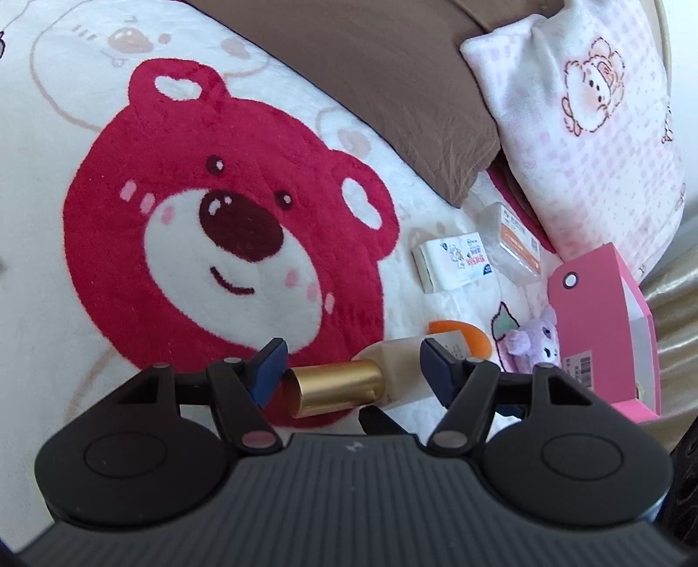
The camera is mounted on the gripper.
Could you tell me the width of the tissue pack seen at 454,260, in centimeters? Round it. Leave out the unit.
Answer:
4
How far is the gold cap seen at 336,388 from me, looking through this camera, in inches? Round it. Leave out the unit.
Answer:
5
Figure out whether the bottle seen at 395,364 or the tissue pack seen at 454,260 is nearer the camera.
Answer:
bottle
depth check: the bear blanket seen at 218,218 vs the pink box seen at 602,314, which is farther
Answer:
pink box
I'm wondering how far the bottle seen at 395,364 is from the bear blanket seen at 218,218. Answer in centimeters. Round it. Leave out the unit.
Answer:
13
